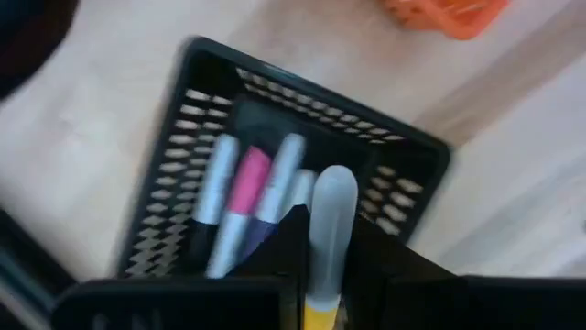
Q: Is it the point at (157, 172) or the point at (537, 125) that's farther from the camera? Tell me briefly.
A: The point at (537, 125) is the farther one.
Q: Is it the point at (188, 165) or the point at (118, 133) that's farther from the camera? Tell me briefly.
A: The point at (118, 133) is the farther one.
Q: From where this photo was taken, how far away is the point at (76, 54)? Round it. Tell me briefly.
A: The point at (76, 54) sits about 17 centimeters away.
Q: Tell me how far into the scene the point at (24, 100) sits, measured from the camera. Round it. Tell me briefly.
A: I'd say 18 centimeters.
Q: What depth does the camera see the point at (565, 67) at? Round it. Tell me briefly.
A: The camera is 16 centimeters from the point at (565, 67).
